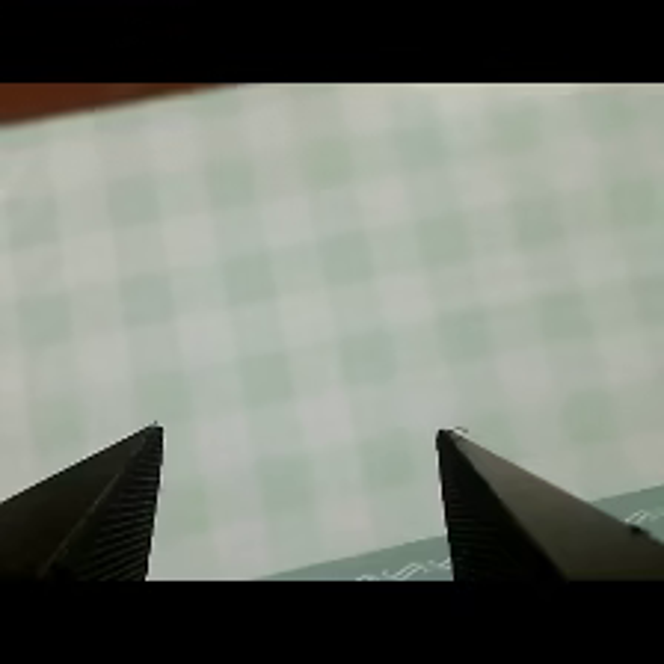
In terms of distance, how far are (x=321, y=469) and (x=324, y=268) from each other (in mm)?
154

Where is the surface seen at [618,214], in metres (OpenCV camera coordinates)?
(0.246, -0.103, 0.567)

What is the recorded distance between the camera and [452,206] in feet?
1.847

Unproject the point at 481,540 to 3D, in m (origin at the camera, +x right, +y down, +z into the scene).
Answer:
(0.024, 0.028, 0.100)

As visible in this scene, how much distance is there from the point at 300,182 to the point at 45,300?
216 mm

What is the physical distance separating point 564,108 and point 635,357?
0.211m

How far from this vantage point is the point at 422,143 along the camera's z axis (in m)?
0.578

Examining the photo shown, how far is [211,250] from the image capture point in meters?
0.551

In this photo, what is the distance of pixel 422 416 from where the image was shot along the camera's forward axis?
53.4 centimetres

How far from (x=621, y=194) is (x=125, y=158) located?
1.297 ft

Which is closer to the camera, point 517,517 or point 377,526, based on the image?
point 517,517

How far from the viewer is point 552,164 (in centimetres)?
57.2

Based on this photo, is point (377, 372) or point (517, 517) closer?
point (517, 517)

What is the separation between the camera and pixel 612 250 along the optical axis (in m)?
0.562

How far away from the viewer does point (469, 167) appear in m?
0.570

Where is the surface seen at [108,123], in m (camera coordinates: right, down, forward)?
(-0.162, -0.178, 0.572)

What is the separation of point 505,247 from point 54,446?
0.373 metres

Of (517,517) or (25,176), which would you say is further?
(25,176)

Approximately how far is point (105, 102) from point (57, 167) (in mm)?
68

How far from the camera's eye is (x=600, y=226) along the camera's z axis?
565 millimetres

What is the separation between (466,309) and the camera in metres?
0.550
